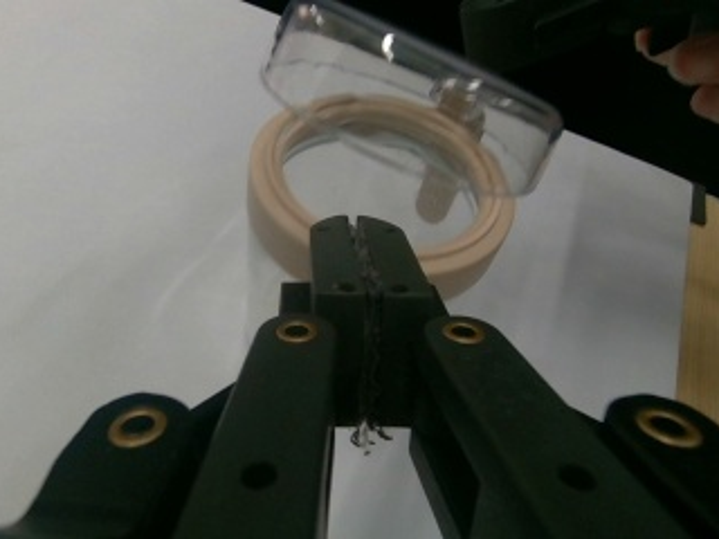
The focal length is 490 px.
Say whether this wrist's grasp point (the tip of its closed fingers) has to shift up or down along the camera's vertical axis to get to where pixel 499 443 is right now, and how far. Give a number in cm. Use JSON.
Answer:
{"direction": "down", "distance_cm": 1.8}

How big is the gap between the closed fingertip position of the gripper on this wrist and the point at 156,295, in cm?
13.6

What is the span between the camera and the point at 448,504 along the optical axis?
0.071 m

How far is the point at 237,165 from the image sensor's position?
0.895ft

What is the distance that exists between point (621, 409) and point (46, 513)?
6.7cm

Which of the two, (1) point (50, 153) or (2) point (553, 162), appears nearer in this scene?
(1) point (50, 153)

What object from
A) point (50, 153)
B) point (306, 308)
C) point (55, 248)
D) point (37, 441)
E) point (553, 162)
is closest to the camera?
point (306, 308)

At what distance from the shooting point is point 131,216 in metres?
0.236

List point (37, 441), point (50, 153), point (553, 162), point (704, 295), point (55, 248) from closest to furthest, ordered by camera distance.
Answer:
point (37, 441) < point (55, 248) < point (50, 153) < point (704, 295) < point (553, 162)

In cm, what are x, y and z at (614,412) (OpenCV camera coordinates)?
(3.2, 1.8, 6.4)

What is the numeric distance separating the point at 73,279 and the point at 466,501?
0.202 meters

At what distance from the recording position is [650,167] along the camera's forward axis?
1.138 feet

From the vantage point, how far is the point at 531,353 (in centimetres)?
23.1

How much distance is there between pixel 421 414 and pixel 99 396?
0.149 meters

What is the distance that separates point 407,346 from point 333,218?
0.045 meters

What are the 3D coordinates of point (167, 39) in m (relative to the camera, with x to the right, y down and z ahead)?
(-0.139, -0.167, 0.341)

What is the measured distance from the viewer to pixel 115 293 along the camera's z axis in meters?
0.208

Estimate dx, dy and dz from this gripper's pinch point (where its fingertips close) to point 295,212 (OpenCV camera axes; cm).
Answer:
(-1.7, -1.7, 1.2)

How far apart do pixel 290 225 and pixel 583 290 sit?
0.660 feet

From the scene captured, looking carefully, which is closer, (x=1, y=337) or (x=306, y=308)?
(x=306, y=308)

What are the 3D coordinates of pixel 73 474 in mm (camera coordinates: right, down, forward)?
(-31, 23, 51)

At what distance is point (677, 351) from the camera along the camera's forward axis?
0.252m

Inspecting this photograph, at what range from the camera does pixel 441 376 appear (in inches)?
2.79

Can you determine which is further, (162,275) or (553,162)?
(553,162)

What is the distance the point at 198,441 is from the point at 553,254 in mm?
253

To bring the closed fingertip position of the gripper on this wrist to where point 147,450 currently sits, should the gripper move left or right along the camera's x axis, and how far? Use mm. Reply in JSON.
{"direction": "left", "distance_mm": 25}

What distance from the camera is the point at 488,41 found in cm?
19.7
